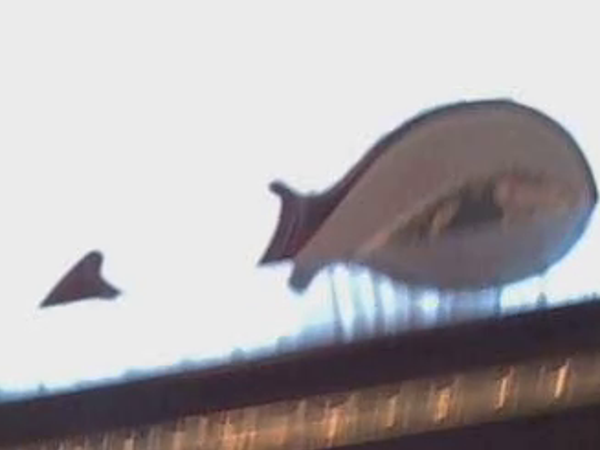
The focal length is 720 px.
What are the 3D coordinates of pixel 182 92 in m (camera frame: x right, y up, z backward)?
(-0.416, 0.462, -2.583)

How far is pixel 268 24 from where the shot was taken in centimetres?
256.7

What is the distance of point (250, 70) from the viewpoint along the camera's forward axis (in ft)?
8.431

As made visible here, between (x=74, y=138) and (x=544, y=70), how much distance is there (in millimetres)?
1639

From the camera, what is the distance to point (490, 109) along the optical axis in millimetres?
1877

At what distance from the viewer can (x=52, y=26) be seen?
2612 mm

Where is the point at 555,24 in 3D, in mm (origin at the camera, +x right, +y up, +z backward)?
(836, 651, -2508)

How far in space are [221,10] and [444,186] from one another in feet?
3.848

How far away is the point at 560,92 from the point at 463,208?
102.9cm

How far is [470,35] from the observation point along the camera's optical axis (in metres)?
2.532

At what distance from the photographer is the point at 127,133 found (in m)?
2.596

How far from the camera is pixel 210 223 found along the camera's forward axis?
226.8 cm

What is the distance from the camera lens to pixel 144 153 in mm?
2592

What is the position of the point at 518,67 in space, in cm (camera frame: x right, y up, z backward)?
(72.4, 51.9, -251.7)

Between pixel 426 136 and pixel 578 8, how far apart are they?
3.167ft

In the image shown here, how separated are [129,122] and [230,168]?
40.6cm

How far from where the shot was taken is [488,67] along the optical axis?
252.4 cm
